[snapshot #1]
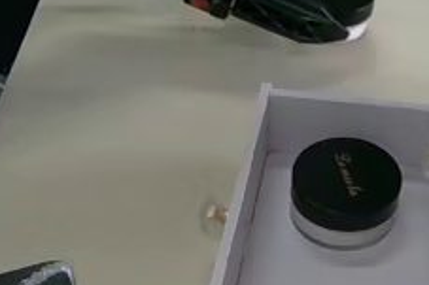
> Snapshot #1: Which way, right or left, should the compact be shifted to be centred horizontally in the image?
left
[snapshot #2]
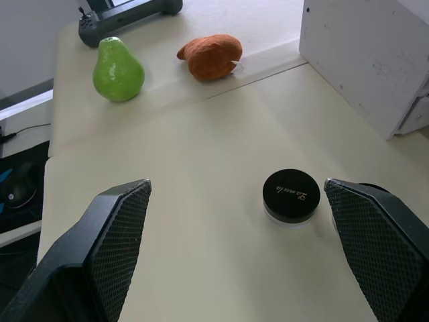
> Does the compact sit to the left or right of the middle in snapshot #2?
right
